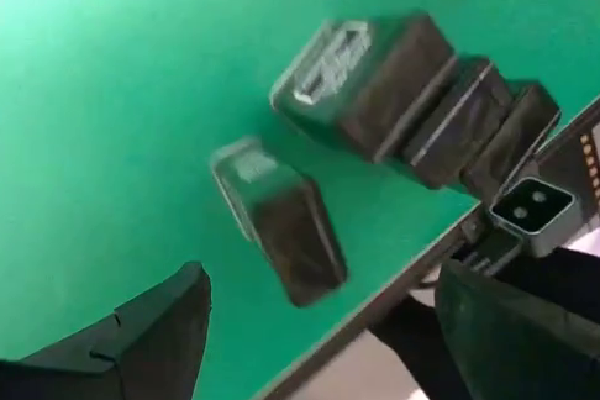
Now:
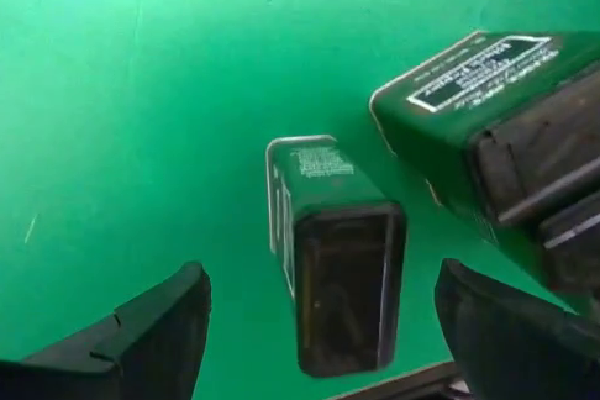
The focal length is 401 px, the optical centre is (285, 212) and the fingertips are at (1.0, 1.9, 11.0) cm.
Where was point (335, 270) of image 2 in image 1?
[286, 236]
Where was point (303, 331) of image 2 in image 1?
[285, 281]
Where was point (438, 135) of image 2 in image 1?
[319, 120]
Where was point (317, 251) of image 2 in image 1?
[271, 229]
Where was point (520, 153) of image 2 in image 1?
[366, 117]
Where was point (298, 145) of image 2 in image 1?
[232, 156]
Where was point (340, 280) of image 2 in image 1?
[291, 237]
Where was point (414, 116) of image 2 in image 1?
[302, 109]
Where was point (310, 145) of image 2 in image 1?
[241, 153]
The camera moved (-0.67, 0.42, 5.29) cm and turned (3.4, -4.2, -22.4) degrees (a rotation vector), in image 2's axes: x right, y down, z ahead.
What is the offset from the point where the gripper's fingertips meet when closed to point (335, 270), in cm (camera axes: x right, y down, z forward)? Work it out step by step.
Same point in image 1: (286, 236)
Lens distortion: small
Corrected for the turn = (286, 236) rotated by (-3.4, 4.2, 22.4) degrees = (301, 264)
Shift in x = 301 − 335 = -34 px
Pixels from centre = 301 − 285 = 16 px
Depth = (focal length × move right − pixels from centre × move ahead) ÷ shift = (401 × (-0.67) − 16 × 5.29) ÷ (-34) = (-268.67 − 84.64) ÷ (-34) = -353.31 ÷ (-34) = 10.4 cm
Right of the camera = (x − centre x) × depth ÷ focal length = (335 − 285) × 10.4 ÷ 401 = 1.3 cm
Down from the camera = (y − centre y) × depth ÷ focal length = (270 − 212) × 10.4 ÷ 401 = 1.5 cm
From the fingertips = (right, down, depth) − fingertips = (1.3, 1.5, 10.4) − (1.0, 1.9, 11.0) = (0.3, -0.4, -0.6) cm
Between the fingers? yes
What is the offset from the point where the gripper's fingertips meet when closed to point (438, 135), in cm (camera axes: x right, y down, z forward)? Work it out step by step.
Same point in image 1: (319, 120)
Lens distortion: small
Corrected for the turn = (319, 120) rotated by (-3.4, 4.2, 22.4) degrees = (376, 169)
Shift in x = 376 − 438 = -62 px
Pixels from centre = 376 − 285 = 91 px
Depth = (focal length × move right − pixels from centre × move ahead) ÷ shift = (401 × (-0.67) − 91 × 5.29) ÷ (-62) = (-268.67 − 481.39) ÷ (-62) = -750.06 ÷ (-62) = 12.1 cm
Right of the camera = (x − centre x) × depth ÷ focal length = (438 − 285) × 12.1 ÷ 401 = 4.6 cm
Down from the camera = (y − centre y) × depth ÷ focal length = (135 − 212) × 12.1 ÷ 401 = -2.3 cm
From the fingertips = (right, down, depth) − fingertips = (4.6, -2.3, 12.1) − (1.0, 1.9, 11.0) = (3.6, -4.2, 1.1) cm
Between the fingers? no
